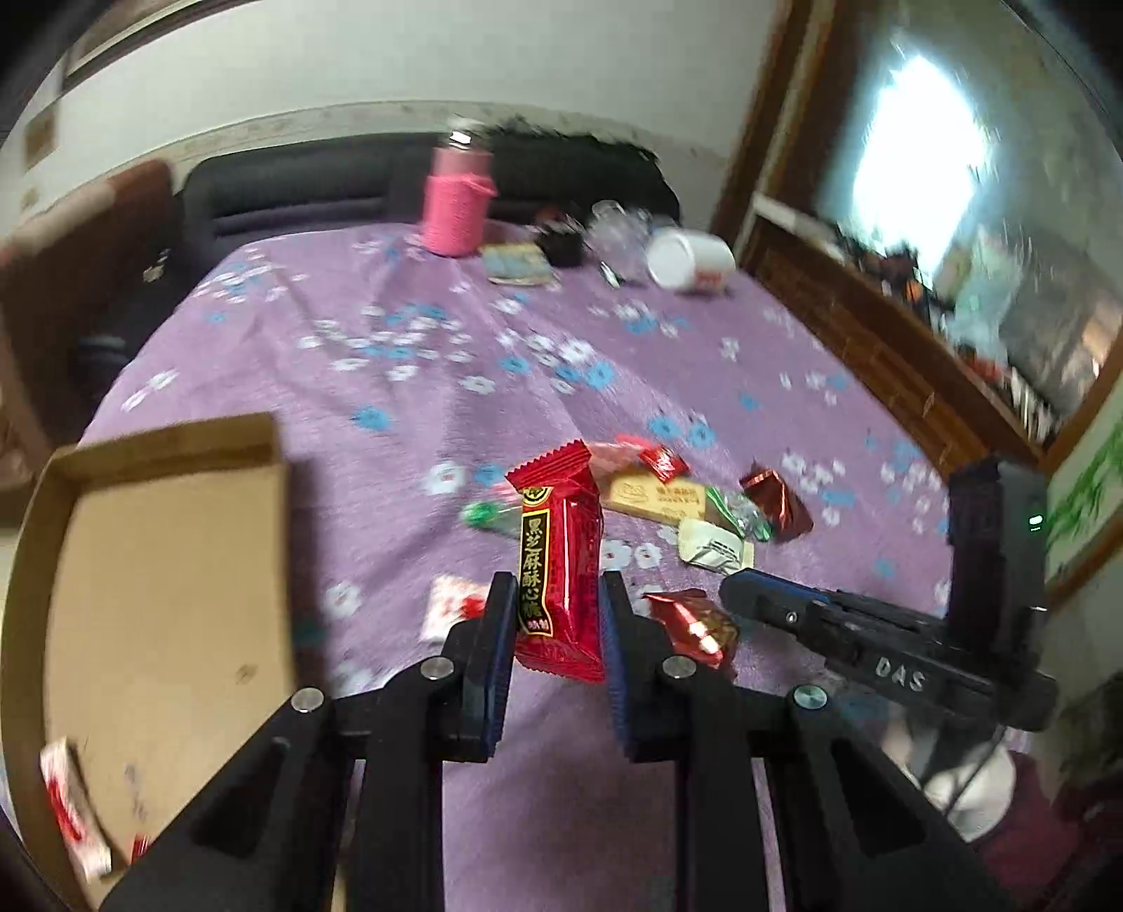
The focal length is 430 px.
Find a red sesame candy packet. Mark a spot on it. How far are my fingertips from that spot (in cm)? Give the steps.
Where the fingertips would meet: at (556, 584), depth ≈ 13.1 cm
Red sesame candy packet: at (559, 562), depth ≈ 12.0 cm
Forward = object depth - fingertip depth = 12.0 - 13.1 = -1.1 cm
Right of the fingertips ≈ 0.1 cm
Down from the fingertips ≈ -0.9 cm
Total distance = sqrt(forward^2 + right^2 + down^2) = sqrt((-1.1)^2 + 0.1^2 + (-0.9)^2) = 1.4 cm
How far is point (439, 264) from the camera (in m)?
0.48
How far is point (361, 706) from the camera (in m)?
0.07
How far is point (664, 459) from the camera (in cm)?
28.9
